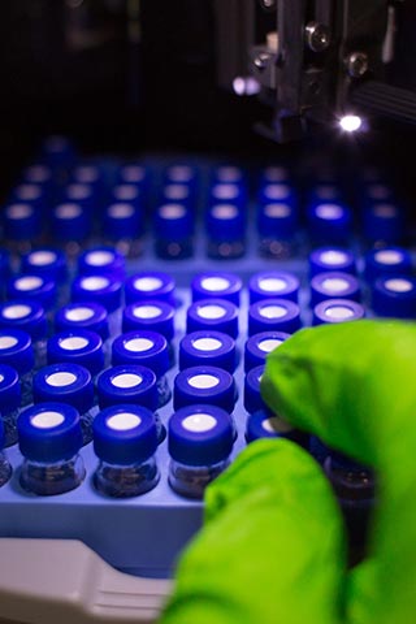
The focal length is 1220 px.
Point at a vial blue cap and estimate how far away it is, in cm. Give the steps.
Pixel: (200, 436)
Edge pixels: (168, 440), (233, 430)
Size in the image = √((233 − 168)² + (440 − 430)²) = 66 px
Real size ≈ 1.2 cm
Depth = focal length × real size ÷ size in the image = 1220 × 1.2 ÷ 66 = 22.2 cm
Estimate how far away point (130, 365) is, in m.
0.237
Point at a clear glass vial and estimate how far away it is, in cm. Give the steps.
Pixel: (50, 449)
Edge pixels: (48, 403), (52, 494)
Size in the image = √((52 − 48)² + (494 − 403)²) = 91 px
Real size ≈ 1.6 cm
Depth = focal length × real size ÷ size in the image = 1220 × 1.6 ÷ 91 = 21.5 cm
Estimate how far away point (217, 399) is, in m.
0.227
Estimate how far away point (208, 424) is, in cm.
21.8
